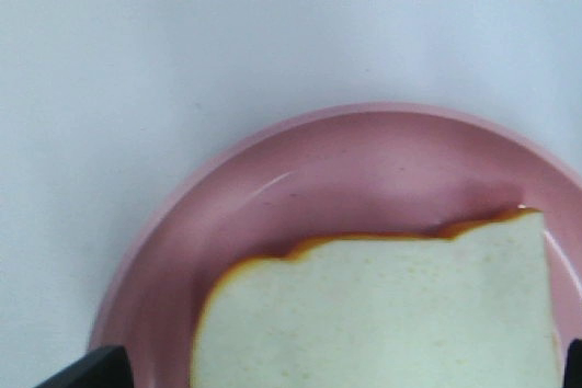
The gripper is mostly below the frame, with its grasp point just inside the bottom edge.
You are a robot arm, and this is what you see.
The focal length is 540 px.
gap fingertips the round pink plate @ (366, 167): 0.10 m.
